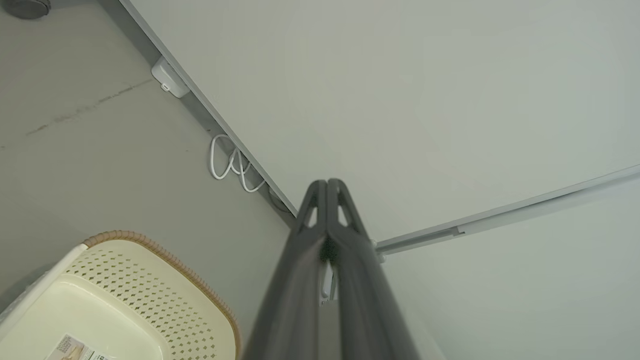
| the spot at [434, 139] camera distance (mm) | 718 |
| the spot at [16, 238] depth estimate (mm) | 407 |
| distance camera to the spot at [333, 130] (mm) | 742 |
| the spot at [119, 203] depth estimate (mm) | 552 |
